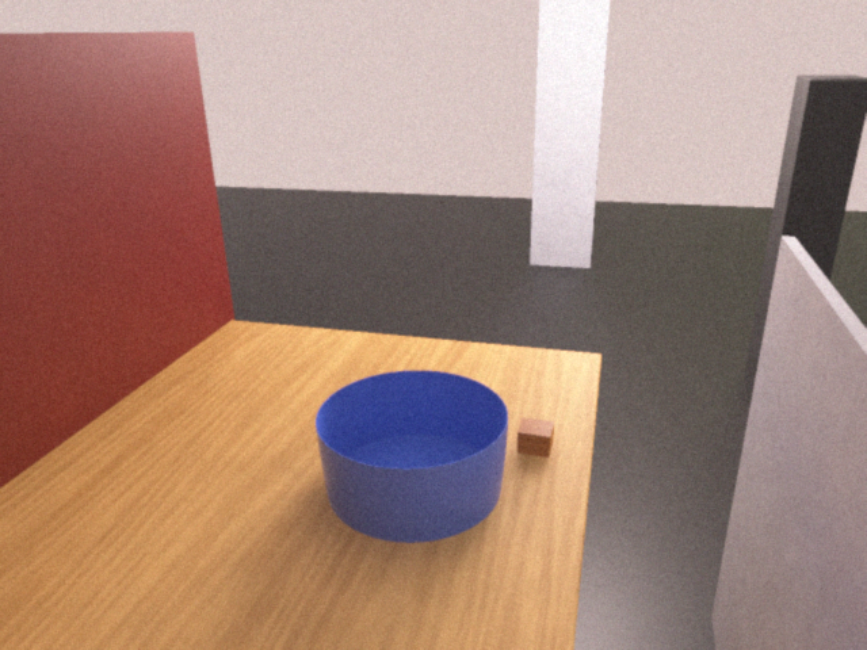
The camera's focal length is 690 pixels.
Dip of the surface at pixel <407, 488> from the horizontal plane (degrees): 87
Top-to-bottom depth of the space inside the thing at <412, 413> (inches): 4
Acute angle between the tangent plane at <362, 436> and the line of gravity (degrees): 6
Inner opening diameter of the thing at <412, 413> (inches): 10
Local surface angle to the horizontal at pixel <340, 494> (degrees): 85
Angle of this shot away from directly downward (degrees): 67
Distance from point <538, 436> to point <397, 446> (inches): 8
